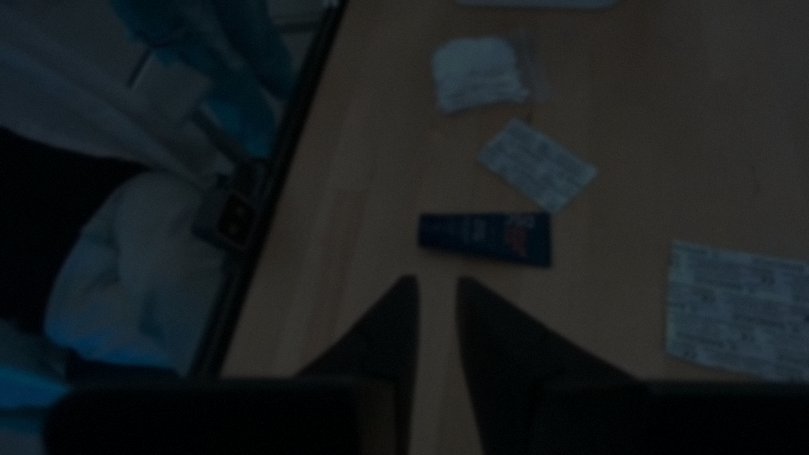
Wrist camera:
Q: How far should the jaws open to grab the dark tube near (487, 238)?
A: ~35 mm
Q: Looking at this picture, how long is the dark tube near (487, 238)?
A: ~102 mm
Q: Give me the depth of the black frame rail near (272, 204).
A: ~407 mm
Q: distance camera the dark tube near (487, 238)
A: ~315 mm
